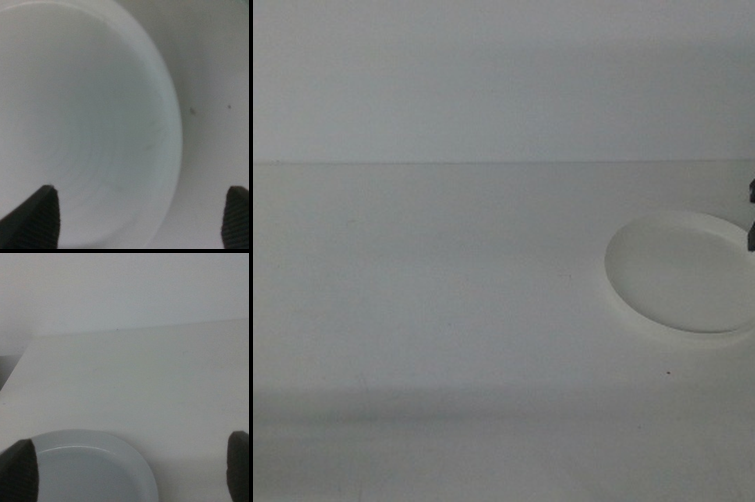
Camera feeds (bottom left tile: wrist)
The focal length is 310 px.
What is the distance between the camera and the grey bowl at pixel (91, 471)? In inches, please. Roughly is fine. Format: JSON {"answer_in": 12}
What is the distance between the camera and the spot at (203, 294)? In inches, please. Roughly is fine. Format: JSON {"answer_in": 23}
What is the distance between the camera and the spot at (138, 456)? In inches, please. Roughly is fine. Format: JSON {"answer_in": 12}
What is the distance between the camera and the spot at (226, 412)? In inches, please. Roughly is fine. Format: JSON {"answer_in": 15}
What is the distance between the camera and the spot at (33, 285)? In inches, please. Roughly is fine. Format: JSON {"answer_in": 23}
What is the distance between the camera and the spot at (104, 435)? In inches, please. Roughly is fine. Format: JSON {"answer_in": 13}
